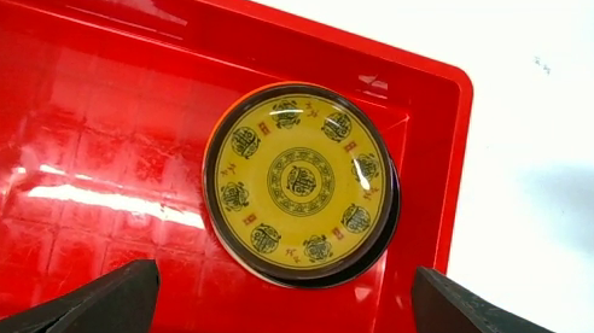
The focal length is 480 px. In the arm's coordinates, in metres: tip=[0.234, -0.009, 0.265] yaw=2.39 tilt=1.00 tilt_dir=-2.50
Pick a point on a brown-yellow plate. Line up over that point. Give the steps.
Brown-yellow plate: pixel (301, 182)
Going straight down, the gripper lands at: (213, 268)
Error right in the image ≈ 0.064 m
Error up in the image ≈ 0.068 m
Image right, in the arm's axes = (cos(yaw), sin(yaw)) = (cos(2.39), sin(2.39)) = (-0.731, 0.683)
Image up, in the arm's axes = (-sin(yaw), cos(yaw)) = (-0.683, -0.731)
Move = error right × image right + error up × image up = 0.064 × (-0.731, 0.683) + 0.068 × (-0.683, -0.731) = (-0.093, -0.006) m
Target = tip + move = (0.234, -0.009) + (-0.093, -0.006) = (0.141, -0.015) m
Distance to move = √((-0.093)² + (-0.006)²) = 0.093 m
Lined up already (within 0.02 m)? 0.093 ≥ 0.02, so no
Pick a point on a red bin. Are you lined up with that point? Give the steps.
Red bin: pixel (71, 168)
Going straight down, the gripper lands at: (213, 268)
Error right in the image ≈ -0.111 m
Error up in the image ≈ 0.077 m
Image right, in the arm's axes = (cos(yaw), sin(yaw)) = (cos(2.39), sin(2.39)) = (-0.731, 0.683)
Image up, in the arm's axes = (-sin(yaw), cos(yaw)) = (-0.683, -0.731)
Move = error right × image right + error up × image up = -0.111 × (-0.731, 0.683) + 0.077 × (-0.683, -0.731) = (0.029, -0.132) m
Target = tip + move = (0.234, -0.009) + (0.029, -0.132) = (0.263, -0.141) m
Distance to move = √(0.029² + (-0.132)²) = 0.135 m
Lined up (within 0.02 m)? 0.135 ≥ 0.02, so no
